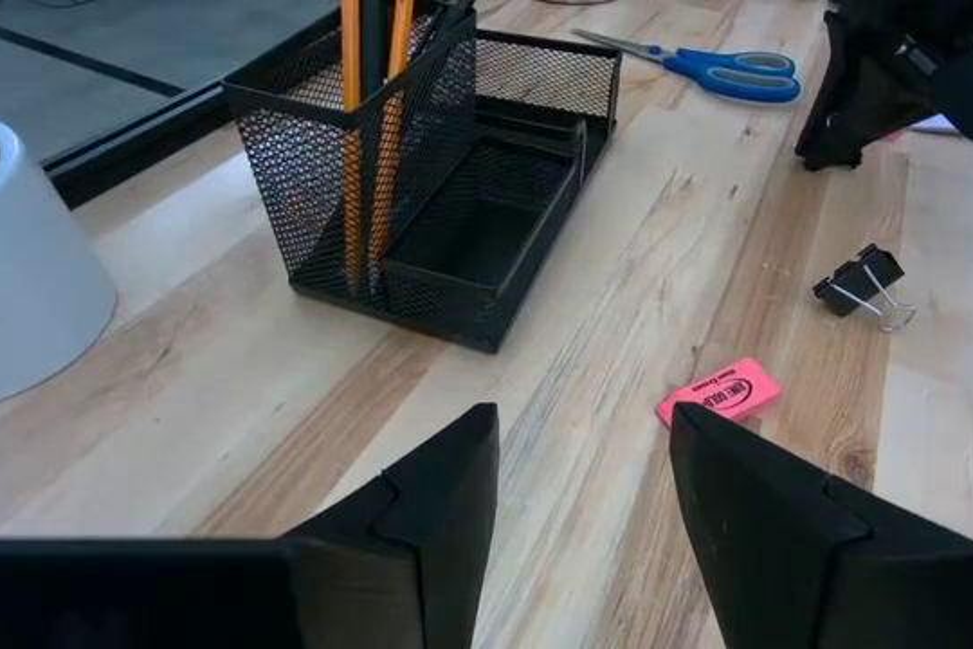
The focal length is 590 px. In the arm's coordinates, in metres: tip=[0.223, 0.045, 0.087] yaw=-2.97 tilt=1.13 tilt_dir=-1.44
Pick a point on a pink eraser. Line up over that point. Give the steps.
Pink eraser: at (737, 388)
Where the gripper would land: (544, 620)
Gap right in the picture ~ 0.079 m
Gap up in the picture ~ 0.087 m
Picture right, in the arm's axes = (cos(yaw), sin(yaw)) = (cos(-2.97), sin(-2.97)) = (-0.985, -0.171)
Picture up, in the arm's axes = (-sin(yaw), cos(yaw)) = (0.171, -0.985)
Move = gap right * picture right + gap up * picture up = 0.079 * (-0.985, -0.171) + 0.087 * (0.171, -0.985) = (-0.063, -0.099) m
New position = tip + move = (0.223, 0.045) + (-0.063, -0.099) = (0.160, -0.054) m
Distance to move = sqrt((-0.063)**2 + (-0.099)**2) = 0.117 m
Lined up already (within 0.02 m)? 0.117 >= 0.02, so no
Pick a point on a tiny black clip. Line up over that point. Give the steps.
Tiny black clip: at (865, 276)
Where the gripper would land: (544, 620)
Gap right in the picture ~ 0.146 m
Gap up in the picture ~ 0.140 m
Picture right, in the arm's axes = (cos(yaw), sin(yaw)) = (cos(-2.97), sin(-2.97)) = (-0.985, -0.171)
Picture up, in the arm's axes = (-sin(yaw), cos(yaw)) = (0.171, -0.985)
Move = gap right * picture right + gap up * picture up = 0.146 * (-0.985, -0.171) + 0.140 * (0.171, -0.985) = (-0.120, -0.163) m
New position = tip + move = (0.223, 0.045) + (-0.120, -0.163) = (0.103, -0.118) m
Distance to move = sqrt((-0.120)**2 + (-0.163)**2) = 0.202 m
Lined up already (within 0.02 m)? 0.202 >= 0.02, so no
